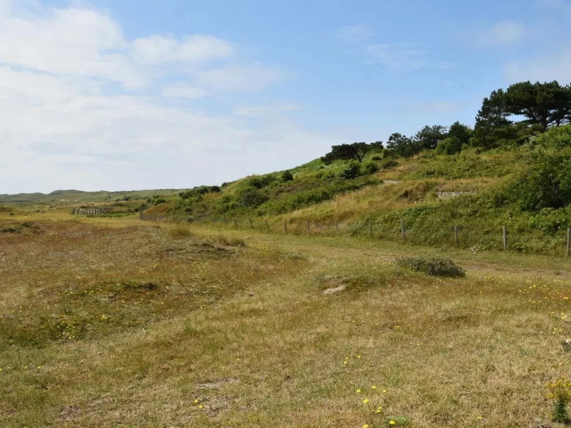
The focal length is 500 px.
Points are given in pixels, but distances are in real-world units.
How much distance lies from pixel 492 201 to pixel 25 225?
52.2 metres

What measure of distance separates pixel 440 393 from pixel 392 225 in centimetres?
2695

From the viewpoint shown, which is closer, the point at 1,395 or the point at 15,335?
the point at 1,395

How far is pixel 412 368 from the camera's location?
373 inches

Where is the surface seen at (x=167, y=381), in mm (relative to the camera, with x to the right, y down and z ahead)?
(-2397, 3439, 10566)

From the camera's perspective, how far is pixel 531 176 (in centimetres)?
2984

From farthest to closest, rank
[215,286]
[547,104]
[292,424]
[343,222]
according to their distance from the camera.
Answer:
[547,104] > [343,222] > [215,286] > [292,424]

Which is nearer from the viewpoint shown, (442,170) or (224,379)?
(224,379)

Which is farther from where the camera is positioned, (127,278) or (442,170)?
(442,170)

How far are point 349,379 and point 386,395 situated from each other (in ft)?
4.36

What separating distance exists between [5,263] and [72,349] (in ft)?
60.4

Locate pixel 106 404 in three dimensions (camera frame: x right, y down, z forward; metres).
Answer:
(-3.29, 3.53, 9.63)

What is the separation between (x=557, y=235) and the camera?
24.7 metres

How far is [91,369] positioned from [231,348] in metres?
3.16

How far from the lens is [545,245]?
24.3m

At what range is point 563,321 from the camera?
1164 cm

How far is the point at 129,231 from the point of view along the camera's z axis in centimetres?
4632

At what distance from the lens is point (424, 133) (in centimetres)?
6759

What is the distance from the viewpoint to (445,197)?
3627 centimetres

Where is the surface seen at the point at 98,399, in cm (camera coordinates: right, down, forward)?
(-354, 355, 993)

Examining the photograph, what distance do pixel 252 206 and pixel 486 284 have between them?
46.1 meters

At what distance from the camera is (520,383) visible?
8.09 metres

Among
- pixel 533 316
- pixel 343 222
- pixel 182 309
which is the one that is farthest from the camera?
pixel 343 222
